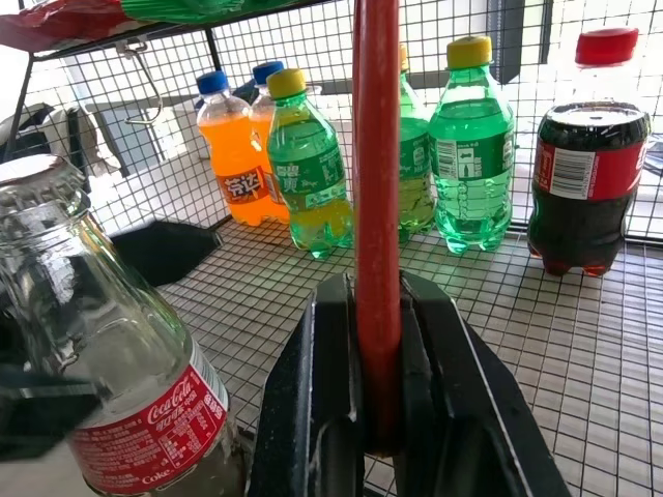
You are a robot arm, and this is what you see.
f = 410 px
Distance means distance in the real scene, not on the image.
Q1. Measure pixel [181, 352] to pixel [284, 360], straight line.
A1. It's about 3.8 inches.

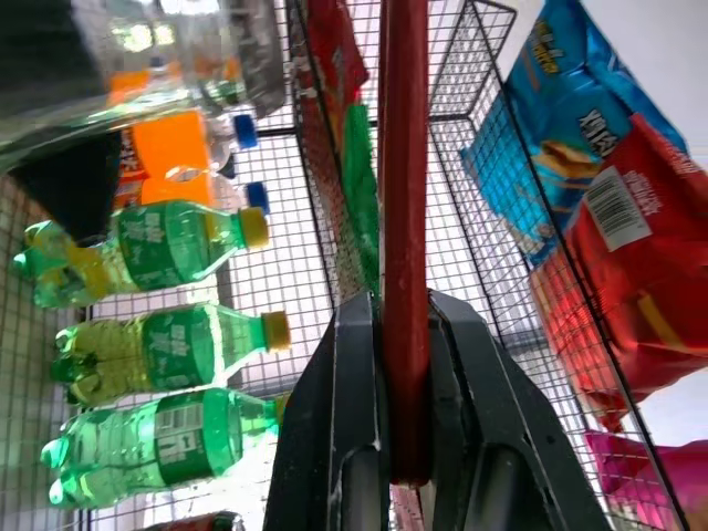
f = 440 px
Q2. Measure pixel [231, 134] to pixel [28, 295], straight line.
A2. It's about 7.9 inches.

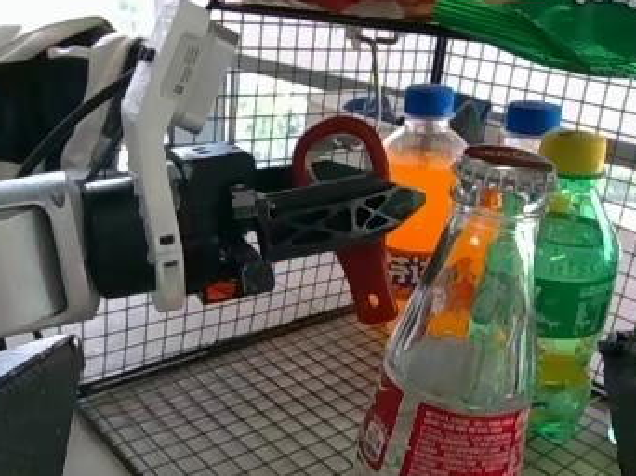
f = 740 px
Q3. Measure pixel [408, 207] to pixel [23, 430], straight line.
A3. It's about 9.2 inches.

